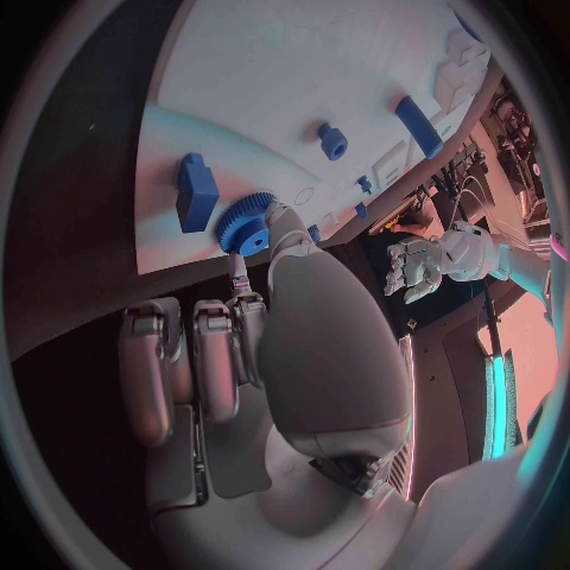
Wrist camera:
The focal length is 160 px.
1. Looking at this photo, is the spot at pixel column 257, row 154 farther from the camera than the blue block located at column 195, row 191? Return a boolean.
true
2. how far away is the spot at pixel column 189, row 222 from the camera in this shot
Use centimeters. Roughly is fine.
6
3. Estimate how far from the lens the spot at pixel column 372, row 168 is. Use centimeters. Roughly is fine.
17
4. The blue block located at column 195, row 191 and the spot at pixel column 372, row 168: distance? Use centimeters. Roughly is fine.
21
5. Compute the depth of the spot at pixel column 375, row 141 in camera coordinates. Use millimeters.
103
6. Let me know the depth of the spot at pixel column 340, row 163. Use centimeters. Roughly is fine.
11
